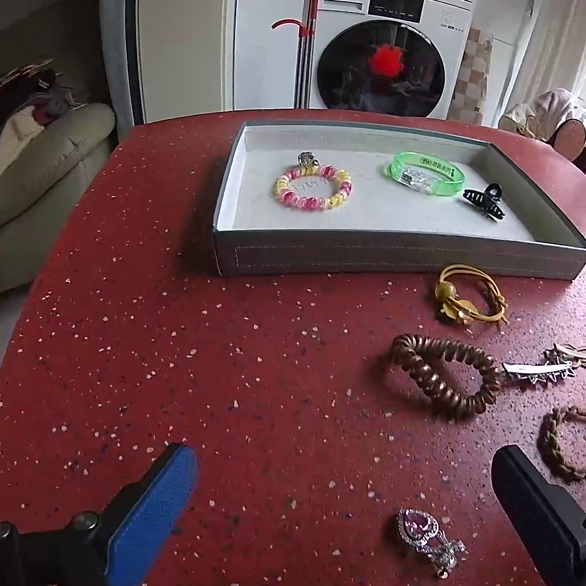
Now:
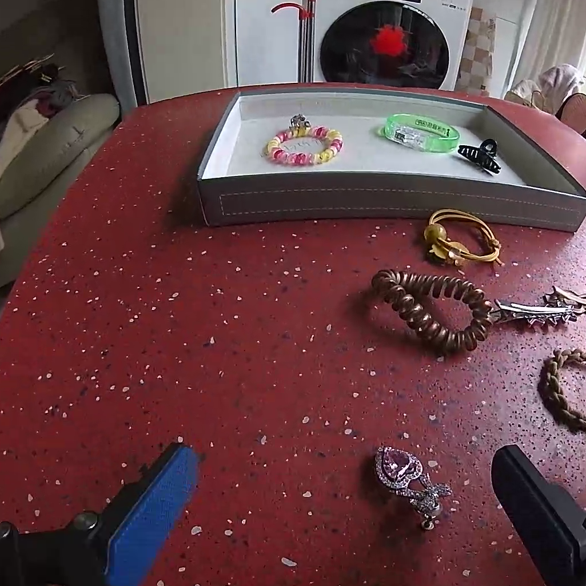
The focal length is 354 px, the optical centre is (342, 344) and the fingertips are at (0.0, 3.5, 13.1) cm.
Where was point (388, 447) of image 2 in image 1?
[408, 509]
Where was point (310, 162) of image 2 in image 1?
[321, 207]
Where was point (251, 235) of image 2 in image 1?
[266, 289]
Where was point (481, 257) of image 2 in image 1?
[489, 317]
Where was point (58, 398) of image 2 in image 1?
[77, 454]
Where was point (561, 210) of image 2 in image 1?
[561, 261]
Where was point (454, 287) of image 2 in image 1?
[466, 354]
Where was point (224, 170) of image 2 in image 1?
[233, 211]
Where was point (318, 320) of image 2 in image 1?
[338, 385]
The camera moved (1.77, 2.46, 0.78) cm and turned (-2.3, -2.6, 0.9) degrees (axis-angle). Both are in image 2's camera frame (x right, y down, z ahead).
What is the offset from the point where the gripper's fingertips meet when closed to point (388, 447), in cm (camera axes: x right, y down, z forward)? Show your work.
Match in image 1: (408, 509)
Lens distortion: too large to triangulate
Estimated depth ≈ 12.7 cm
Right of the camera = (x - centre x) × depth / focal length = (388 - 342) × 12.7 / 354 = 1.7 cm
Down from the camera = (y - centre y) × depth / focal length = (447 - 344) × 12.7 / 354 = 3.7 cm
Offset = (right, down, depth) - fingertips = (1.7, 3.7, 12.7) - (0.0, 3.5, 13.1) = (1.7, 0.2, -0.4) cm
Would closing now pinch that exact spot? yes
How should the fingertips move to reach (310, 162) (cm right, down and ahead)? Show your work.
Match in image 1: (321, 207)
Lens distortion: too large to triangulate
Estimated depth ≈ 24.4 cm
Right of the camera ≈ -2.5 cm
Down from the camera ≈ -14.0 cm
Offset = (right, down, depth) - fingertips = (-2.5, -14.0, 24.4) - (0.0, 3.5, 13.1) = (-2.5, -17.5, 11.3) cm
Would closing now pinch that exact spot? no
